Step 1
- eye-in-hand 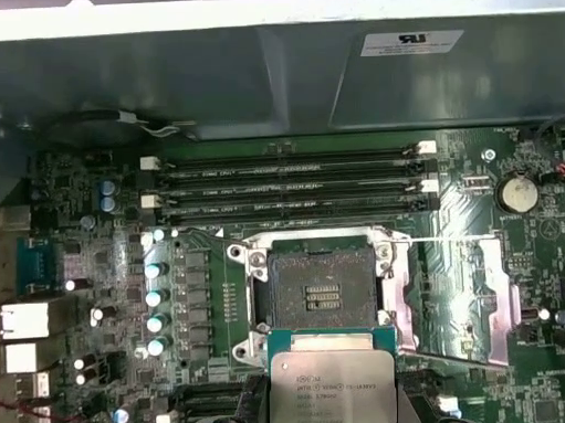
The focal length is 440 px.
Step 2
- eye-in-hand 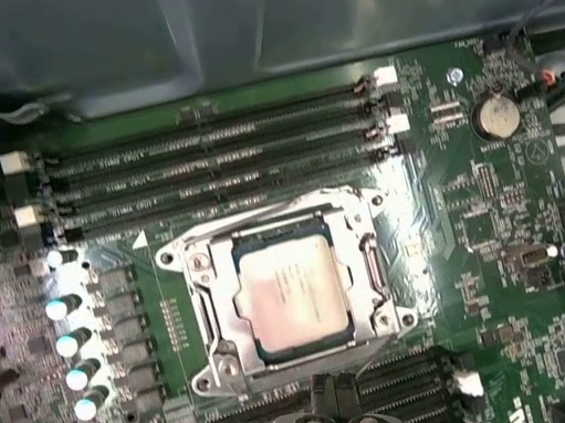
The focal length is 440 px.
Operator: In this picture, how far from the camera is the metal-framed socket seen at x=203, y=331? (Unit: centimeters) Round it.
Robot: 18 centimeters
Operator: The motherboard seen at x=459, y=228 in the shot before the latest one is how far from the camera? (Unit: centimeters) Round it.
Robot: 24 centimeters
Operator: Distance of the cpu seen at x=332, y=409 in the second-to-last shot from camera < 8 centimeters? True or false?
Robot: false
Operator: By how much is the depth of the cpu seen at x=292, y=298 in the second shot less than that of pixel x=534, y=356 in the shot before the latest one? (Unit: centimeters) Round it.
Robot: 5 centimeters
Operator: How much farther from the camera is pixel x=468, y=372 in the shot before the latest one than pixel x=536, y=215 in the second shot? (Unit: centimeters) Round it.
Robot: 3 centimeters
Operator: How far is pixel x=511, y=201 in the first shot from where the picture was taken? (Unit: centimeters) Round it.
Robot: 24 centimeters
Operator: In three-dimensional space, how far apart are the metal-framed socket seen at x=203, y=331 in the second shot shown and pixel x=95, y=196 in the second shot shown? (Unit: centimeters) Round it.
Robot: 7 centimeters
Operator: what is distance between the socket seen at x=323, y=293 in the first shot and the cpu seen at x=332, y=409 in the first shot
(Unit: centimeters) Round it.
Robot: 10 centimeters
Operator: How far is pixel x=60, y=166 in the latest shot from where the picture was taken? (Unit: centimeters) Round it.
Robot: 18 centimeters
